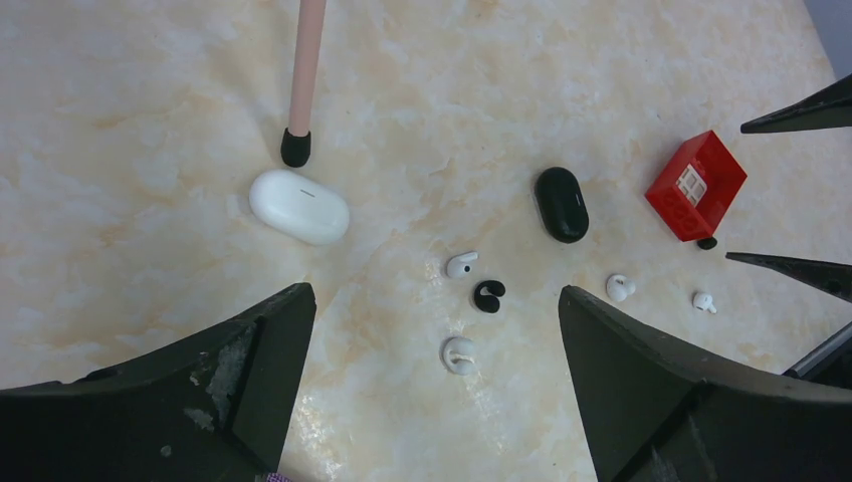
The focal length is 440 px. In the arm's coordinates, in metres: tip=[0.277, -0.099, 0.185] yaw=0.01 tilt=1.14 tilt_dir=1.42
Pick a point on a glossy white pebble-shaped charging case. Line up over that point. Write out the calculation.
Glossy white pebble-shaped charging case: at (296, 206)
Where the gripper would land: (349, 323)
Gap right in the picture ≈ -0.042 m
Gap up in the picture ≈ 0.072 m
Picture right, in the arm's axes = (cos(yaw), sin(yaw)) = (cos(0.01), sin(0.01)) = (1.000, 0.010)
Picture up, in the arm's axes = (-sin(yaw), cos(yaw)) = (-0.010, 1.000)
Move = gap right × picture right + gap up × picture up = -0.042 × (1.000, 0.010) + 0.072 × (-0.010, 1.000) = (-0.043, 0.072) m
Target = tip + move = (0.277, -0.099) + (-0.043, 0.072) = (0.234, -0.027) m
Length of the move = √((-0.043)² + 0.072²) = 0.084 m
Lined up already (within 0.02 m)? 0.084 ≥ 0.02, so no
